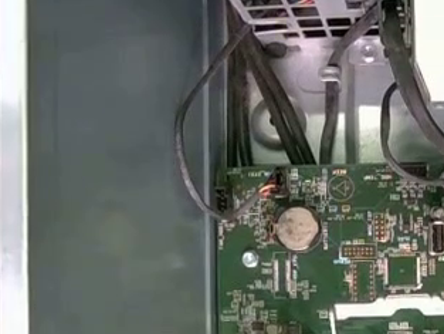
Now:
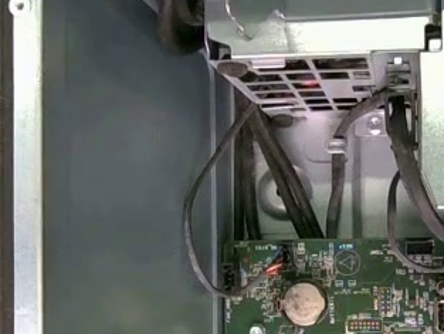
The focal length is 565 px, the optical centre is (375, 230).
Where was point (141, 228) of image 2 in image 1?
[131, 127]
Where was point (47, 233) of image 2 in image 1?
[33, 81]
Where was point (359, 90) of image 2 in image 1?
[352, 6]
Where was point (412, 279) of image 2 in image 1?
[406, 204]
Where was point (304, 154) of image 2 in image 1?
[298, 84]
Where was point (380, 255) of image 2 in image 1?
[374, 180]
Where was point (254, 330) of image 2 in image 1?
[247, 256]
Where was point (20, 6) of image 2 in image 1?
out of view
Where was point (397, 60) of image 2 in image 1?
out of view
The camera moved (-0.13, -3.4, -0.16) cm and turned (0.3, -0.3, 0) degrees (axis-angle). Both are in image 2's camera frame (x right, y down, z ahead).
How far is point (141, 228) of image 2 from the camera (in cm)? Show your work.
Match in image 1: (131, 127)
Lens distortion: small
Corrected for the turn = (131, 127) rotated by (-0.3, 0.3, 0) degrees = (135, 130)
Disparity in y = 130 - 228 = -98 px
Pixels from centre = 130 - 230 = -100 px
Depth = (focal length · move down - pixels from centre · move ahead) / disparity = (565 · (-3.4) - (-100) · (-0.16)) / (-98) = (-1921 - 16) / (-98) = -1937 / (-98) = 19.8 cm
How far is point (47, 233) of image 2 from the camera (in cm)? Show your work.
Match in image 1: (33, 81)
Lens distortion: too large to triangulate
Estimated depth ≈ 12.9 cm
